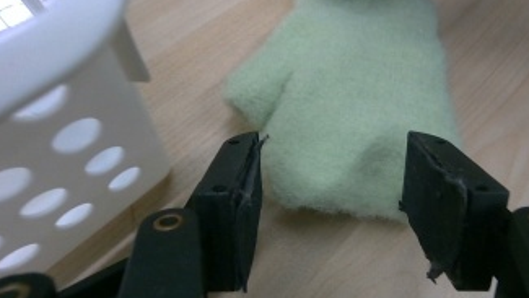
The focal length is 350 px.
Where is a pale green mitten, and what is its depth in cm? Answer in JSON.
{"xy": [352, 92], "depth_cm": 10.4}
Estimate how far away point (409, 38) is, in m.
0.124
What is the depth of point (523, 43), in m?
0.169
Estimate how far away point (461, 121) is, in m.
0.146
